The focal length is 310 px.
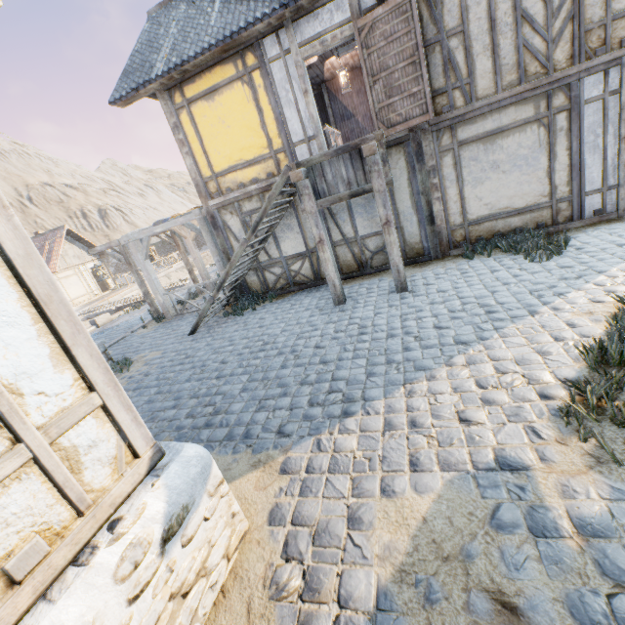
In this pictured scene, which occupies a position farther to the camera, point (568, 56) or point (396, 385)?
point (568, 56)

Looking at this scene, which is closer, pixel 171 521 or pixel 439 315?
pixel 171 521

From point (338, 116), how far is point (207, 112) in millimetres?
5848

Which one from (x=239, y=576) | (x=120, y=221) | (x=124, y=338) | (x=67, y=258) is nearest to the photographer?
(x=239, y=576)

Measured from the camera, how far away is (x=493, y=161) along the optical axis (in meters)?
6.86

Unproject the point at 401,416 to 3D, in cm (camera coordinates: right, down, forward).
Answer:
(96, 111, 335)

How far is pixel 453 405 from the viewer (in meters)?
3.26

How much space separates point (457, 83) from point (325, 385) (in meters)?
6.72

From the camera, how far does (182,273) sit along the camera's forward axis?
111 ft

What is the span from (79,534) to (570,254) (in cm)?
764

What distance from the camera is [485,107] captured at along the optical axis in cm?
648

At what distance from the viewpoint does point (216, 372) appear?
5777mm

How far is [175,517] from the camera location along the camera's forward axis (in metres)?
2.07

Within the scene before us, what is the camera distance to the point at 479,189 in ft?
23.4

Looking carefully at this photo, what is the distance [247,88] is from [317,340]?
6.25 meters

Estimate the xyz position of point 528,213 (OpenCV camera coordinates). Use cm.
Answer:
(492, -225, 711)

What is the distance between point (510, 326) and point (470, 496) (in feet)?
8.80

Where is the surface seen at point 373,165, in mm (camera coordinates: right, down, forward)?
(1118, -2691, 5723)

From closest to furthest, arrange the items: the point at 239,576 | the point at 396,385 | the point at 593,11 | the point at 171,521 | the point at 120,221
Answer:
the point at 171,521, the point at 239,576, the point at 396,385, the point at 593,11, the point at 120,221

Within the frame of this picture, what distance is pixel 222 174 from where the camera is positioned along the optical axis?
327 inches

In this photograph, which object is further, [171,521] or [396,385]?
[396,385]

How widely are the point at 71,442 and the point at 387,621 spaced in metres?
2.15

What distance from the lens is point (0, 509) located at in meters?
1.53
